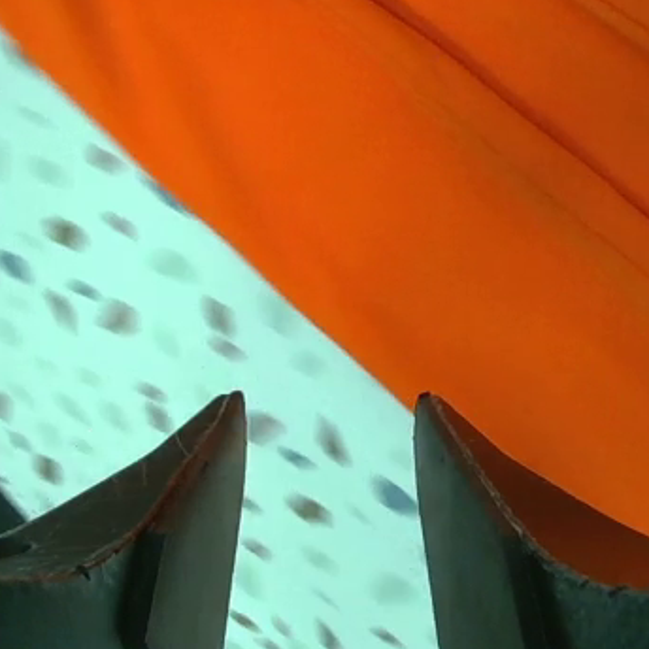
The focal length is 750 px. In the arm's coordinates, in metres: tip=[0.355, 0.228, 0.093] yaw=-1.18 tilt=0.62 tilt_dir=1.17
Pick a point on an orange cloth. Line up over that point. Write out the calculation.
Orange cloth: at (621, 142)
Going straight down, the gripper lands at: (457, 274)
Error right in the image: about 0.040 m
Error up in the image: about 0.043 m
Image right, in the arm's axes = (cos(yaw), sin(yaw)) = (cos(-1.18), sin(-1.18)) = (0.381, -0.925)
Image up, in the arm's axes = (-sin(yaw), cos(yaw)) = (0.925, 0.381)
Move = error right * image right + error up * image up = 0.040 * (0.381, -0.925) + 0.043 * (0.925, 0.381) = (0.055, -0.021) m
Goal = tip + move = (0.355, 0.228) + (0.055, -0.021) = (0.410, 0.207) m
Length of the move = sqrt(0.055^2 + (-0.021)^2) = 0.059 m
Lined up to begin with (within 0.02 m)? 0.059 >= 0.02, so no
